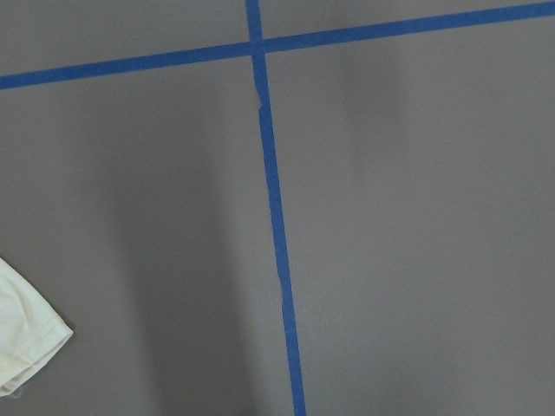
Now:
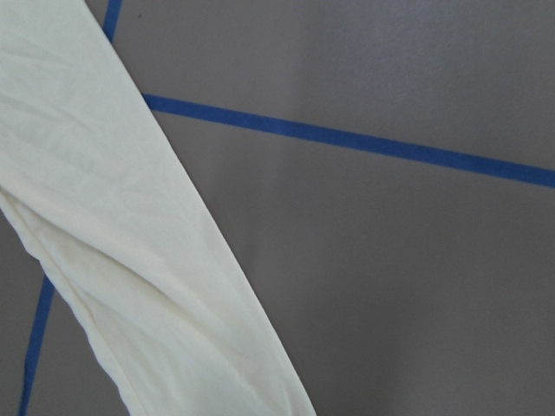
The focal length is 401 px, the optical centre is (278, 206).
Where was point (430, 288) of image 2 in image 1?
[78, 174]
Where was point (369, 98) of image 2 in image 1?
out of view
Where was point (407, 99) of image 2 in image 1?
[7, 39]
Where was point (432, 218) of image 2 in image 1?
[59, 124]
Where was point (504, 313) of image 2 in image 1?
[132, 173]
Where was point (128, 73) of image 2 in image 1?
out of view
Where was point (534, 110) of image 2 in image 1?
[96, 17]
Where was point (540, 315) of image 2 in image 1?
[155, 166]
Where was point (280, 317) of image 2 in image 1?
out of view
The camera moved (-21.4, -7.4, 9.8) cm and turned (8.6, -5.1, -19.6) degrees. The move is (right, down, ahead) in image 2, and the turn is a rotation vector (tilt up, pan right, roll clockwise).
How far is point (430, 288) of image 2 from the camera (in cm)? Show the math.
Match in image 1: (78, 174)
Lens distortion: small
With the camera's turn undone = (78, 174) rotated by (-8.6, 5.1, 19.6) degrees = (133, 177)
Parallax in x = 133 - 430 = -297 px
Pixels from centre = 133 - 278 = -145 px
Depth = (focal length × move right - pixels from centre × move ahead) / parallax = (401 × (-21.4) - (-145) × 9.8) / (-297) = (-8581.4 - (-1421)) / (-297) = -7160.4 / (-297) = 24.1 cm
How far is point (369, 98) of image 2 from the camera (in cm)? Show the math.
Match in image 1: out of view, so can't triangulate
Depth ≈ 25.0 cm
